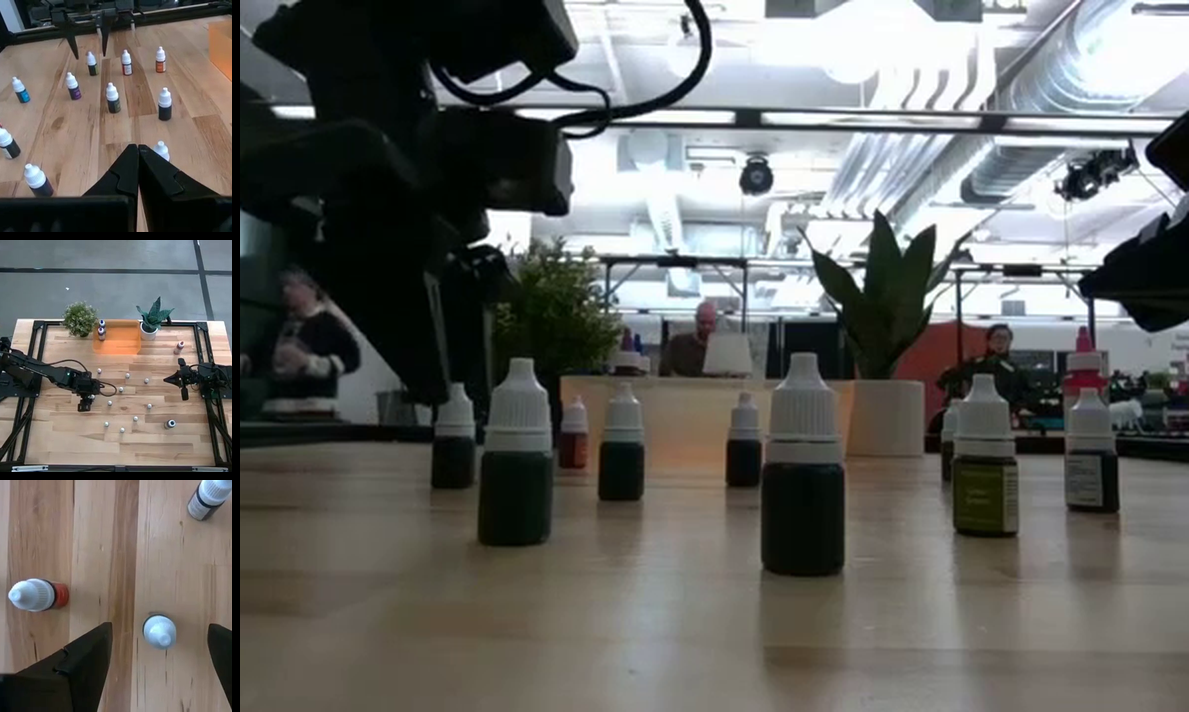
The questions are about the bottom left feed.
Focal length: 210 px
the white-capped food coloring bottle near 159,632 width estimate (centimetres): 2
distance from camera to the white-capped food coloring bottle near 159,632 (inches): 4
